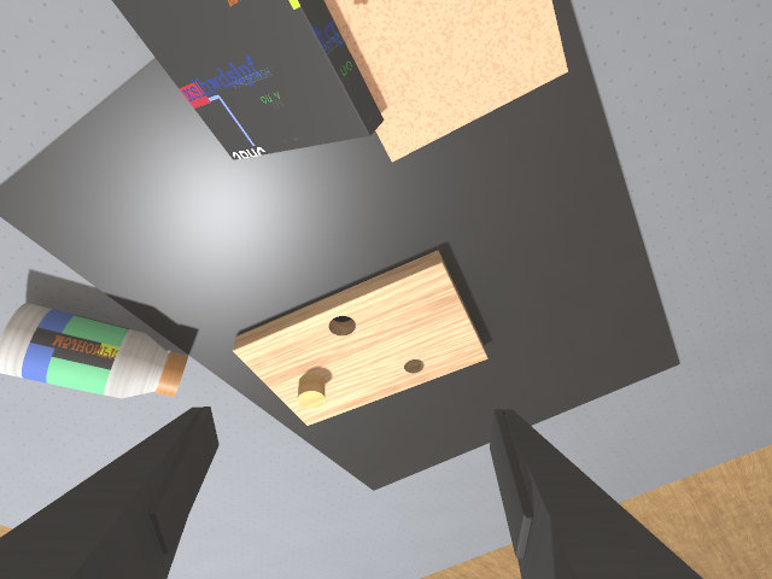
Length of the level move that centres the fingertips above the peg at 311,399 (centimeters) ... 18.7
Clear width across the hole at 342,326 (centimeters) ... 2.0
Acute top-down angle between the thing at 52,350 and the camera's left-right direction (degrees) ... 27
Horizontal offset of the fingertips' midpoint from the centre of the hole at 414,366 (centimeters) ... 18.1
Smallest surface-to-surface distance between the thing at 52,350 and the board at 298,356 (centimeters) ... 3.1
